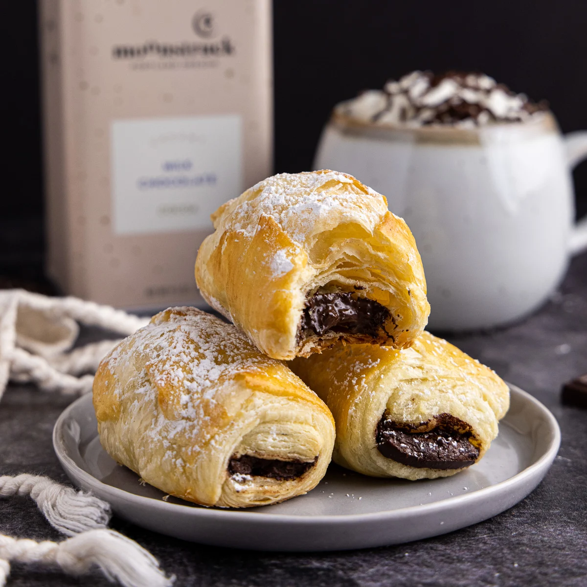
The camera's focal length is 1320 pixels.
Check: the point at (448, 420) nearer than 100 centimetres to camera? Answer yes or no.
Yes.
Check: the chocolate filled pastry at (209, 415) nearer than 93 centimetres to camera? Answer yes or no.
Yes.
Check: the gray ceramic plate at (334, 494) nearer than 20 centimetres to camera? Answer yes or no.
No.
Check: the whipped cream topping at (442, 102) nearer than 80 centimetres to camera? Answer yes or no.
Yes.
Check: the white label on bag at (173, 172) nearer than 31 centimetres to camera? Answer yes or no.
No.
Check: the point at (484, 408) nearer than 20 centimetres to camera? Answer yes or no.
No.
